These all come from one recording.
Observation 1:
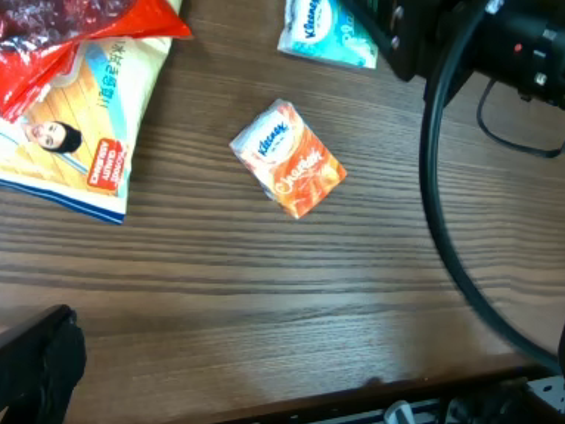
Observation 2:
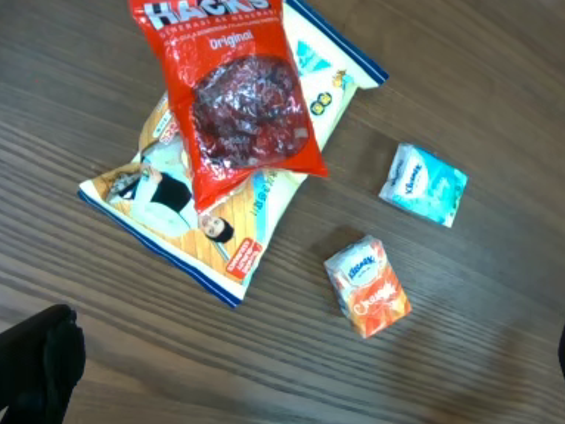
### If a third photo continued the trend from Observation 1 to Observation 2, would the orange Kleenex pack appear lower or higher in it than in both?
Lower.

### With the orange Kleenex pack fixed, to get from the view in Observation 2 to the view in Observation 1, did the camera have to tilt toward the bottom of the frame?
Yes.

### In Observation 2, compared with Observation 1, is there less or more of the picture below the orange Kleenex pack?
Less.

